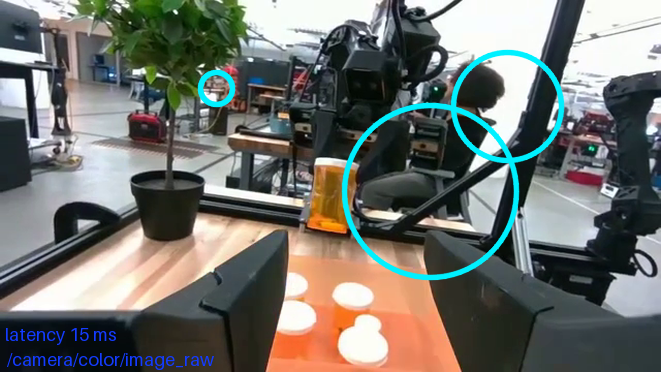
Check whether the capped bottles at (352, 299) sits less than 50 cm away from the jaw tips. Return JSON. {"estimate": true}
